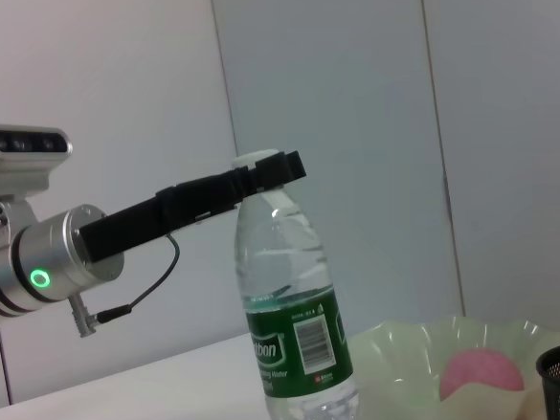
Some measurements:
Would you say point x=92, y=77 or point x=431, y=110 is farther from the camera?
point x=92, y=77
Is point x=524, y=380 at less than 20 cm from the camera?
no
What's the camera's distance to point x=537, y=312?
roughly 55.1 cm
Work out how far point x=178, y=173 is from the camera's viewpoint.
roughly 87.5 cm
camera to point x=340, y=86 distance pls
roughly 71.1 cm
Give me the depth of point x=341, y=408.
roughly 36.8 cm
